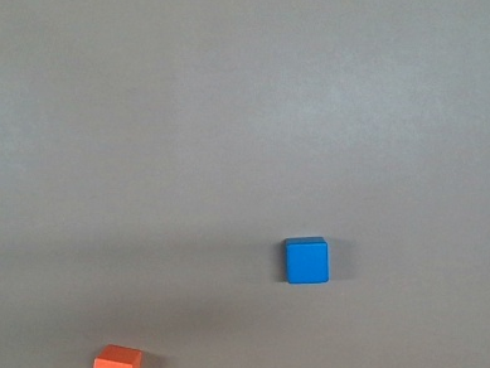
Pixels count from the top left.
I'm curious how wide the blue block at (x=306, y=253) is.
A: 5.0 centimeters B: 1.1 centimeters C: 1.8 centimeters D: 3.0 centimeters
A
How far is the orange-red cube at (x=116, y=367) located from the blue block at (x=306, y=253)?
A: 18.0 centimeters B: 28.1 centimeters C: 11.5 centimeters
B
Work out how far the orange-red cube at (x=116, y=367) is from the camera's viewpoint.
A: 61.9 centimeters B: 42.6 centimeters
A
